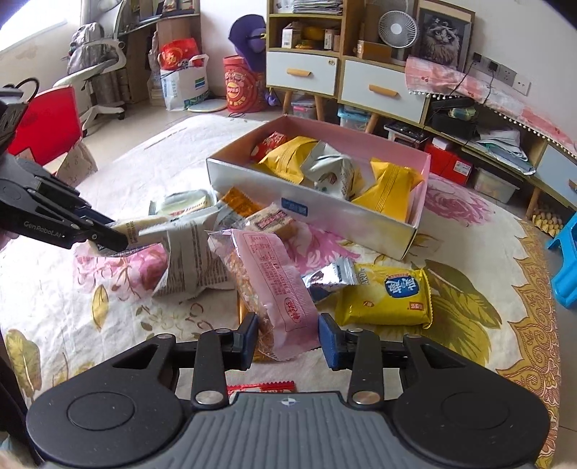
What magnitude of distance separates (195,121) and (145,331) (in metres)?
0.492

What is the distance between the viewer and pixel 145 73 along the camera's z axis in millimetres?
1614

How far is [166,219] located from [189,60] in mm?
1641

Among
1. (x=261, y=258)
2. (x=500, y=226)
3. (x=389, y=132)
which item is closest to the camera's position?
(x=261, y=258)

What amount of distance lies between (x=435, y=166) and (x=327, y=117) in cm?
58.0

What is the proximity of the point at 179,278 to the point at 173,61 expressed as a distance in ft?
5.638

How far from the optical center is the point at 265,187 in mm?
285

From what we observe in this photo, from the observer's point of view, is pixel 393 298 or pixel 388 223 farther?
pixel 388 223

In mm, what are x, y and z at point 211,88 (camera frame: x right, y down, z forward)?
(-554, -1180, 1578)

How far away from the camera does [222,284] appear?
230 millimetres

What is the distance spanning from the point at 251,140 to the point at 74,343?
34.4cm

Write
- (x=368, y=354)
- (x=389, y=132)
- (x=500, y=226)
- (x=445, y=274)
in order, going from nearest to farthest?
(x=368, y=354) → (x=445, y=274) → (x=500, y=226) → (x=389, y=132)

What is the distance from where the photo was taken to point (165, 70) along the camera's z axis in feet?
4.234

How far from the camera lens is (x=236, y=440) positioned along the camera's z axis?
42mm

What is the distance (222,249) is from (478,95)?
44.08 inches

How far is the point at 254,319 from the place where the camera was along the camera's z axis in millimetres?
126

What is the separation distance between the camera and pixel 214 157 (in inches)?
12.24

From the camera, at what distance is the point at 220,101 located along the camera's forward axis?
155.2 centimetres

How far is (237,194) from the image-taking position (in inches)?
10.70

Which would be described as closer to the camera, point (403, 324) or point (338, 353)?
point (338, 353)

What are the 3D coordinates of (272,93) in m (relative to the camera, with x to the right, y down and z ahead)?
(-0.094, -0.866, 1.251)

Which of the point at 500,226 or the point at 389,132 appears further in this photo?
the point at 389,132

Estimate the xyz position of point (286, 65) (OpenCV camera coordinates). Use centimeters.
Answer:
(-1.6, -88.7, 102.4)
